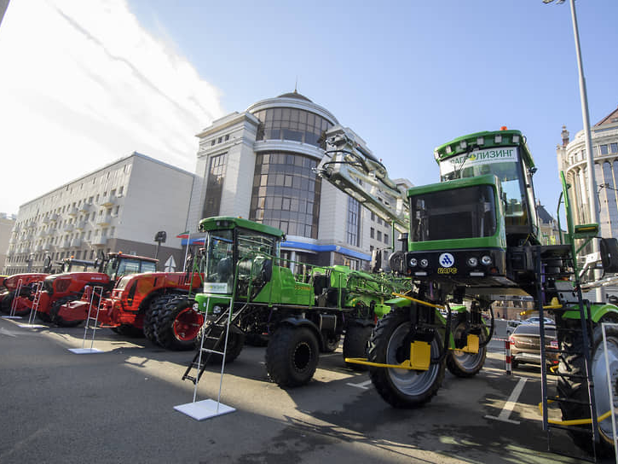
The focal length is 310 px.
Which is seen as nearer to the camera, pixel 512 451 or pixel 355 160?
pixel 512 451

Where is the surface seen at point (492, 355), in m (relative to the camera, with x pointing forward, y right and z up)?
(11.73, 7.08, -4.74)

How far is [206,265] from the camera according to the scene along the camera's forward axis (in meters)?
7.24

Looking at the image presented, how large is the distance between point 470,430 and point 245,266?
4867 mm

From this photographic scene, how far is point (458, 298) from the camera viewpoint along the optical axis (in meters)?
5.47

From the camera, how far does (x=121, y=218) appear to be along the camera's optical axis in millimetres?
35444

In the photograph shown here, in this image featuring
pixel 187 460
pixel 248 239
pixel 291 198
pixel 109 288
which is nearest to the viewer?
pixel 187 460

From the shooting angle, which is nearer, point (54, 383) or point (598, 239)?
point (598, 239)

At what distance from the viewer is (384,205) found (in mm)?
8154

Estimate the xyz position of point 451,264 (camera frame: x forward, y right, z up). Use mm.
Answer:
(4195, 1957, -448)

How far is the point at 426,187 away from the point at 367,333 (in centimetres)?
408

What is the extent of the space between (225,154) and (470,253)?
1423 inches

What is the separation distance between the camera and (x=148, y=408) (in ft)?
14.5

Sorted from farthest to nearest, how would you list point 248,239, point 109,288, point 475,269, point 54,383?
point 109,288, point 248,239, point 54,383, point 475,269

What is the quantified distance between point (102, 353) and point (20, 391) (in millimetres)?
3381

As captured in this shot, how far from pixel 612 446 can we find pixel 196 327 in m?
8.98

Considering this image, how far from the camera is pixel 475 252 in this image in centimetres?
406

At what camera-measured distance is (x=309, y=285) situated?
7.80 m

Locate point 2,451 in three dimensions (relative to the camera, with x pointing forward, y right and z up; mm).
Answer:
(3109, -2911, -2092)

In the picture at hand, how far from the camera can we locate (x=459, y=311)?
669 cm

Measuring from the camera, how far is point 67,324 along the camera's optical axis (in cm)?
1228

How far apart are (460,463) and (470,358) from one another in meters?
5.27

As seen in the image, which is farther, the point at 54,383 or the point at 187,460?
the point at 54,383
